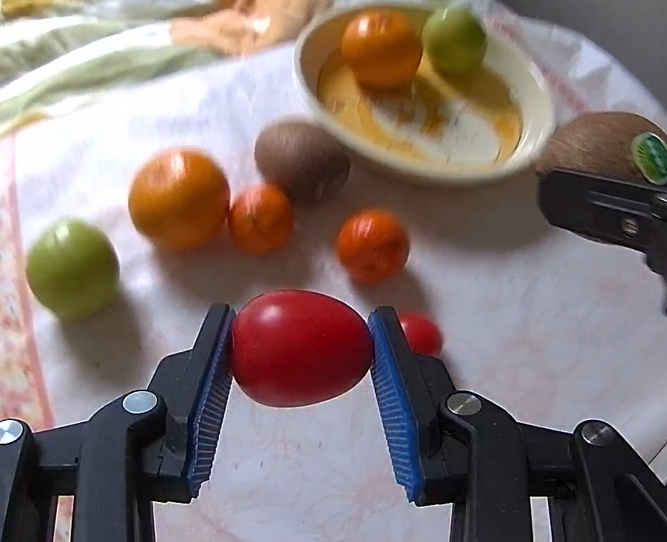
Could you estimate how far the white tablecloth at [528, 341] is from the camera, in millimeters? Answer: 249 millimeters, roughly.
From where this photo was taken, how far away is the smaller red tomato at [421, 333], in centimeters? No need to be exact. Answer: The camera is 22 centimeters from the smaller red tomato at [421, 333].
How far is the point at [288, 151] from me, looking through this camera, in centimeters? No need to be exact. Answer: It's 25 centimeters away.
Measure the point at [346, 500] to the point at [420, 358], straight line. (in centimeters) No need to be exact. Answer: Straight line: 14 centimeters.
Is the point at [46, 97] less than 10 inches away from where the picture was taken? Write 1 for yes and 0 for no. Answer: 0
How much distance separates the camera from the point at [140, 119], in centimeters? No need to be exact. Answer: Roughly 30 centimeters from the viewpoint.
